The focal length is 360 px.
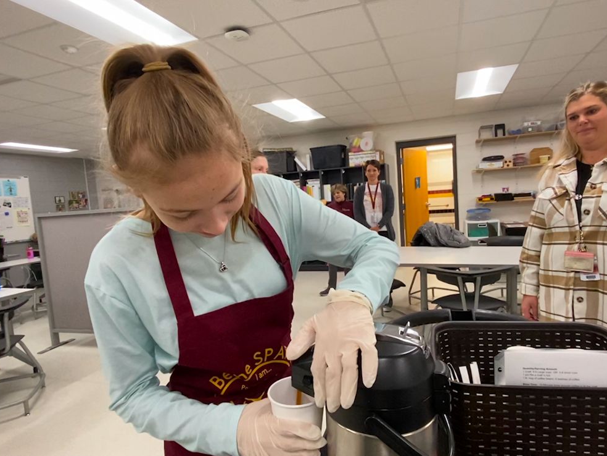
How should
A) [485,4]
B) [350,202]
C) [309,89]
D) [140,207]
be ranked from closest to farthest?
[140,207]
[485,4]
[309,89]
[350,202]

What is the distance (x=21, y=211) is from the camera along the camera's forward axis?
7398 mm

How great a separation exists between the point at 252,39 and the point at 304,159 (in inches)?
160

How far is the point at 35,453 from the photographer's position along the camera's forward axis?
6.80 feet

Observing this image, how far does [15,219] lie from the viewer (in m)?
7.29

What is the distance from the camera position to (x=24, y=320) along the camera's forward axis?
4.62m

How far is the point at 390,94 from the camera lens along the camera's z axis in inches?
176

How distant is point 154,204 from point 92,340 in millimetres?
3775

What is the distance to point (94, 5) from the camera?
2559 mm

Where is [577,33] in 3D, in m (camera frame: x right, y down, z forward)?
(2.35, -1.67, 2.91)

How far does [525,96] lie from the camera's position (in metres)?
4.78

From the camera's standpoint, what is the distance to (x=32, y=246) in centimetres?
765

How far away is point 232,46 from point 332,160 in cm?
340

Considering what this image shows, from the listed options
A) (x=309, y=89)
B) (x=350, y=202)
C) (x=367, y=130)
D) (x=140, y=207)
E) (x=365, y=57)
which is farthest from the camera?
(x=367, y=130)

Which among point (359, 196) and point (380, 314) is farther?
point (359, 196)

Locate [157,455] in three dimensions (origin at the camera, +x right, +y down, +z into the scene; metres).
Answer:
(-0.77, 1.21, 1.95)

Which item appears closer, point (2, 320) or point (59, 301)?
point (2, 320)

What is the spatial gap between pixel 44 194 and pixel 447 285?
818cm

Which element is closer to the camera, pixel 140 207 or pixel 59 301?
pixel 140 207

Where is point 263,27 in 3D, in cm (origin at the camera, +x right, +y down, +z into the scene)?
(-30, -152, 273)

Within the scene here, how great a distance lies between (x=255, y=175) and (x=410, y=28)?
8.52 feet

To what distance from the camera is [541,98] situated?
4.94 metres

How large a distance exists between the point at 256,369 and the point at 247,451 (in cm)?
20
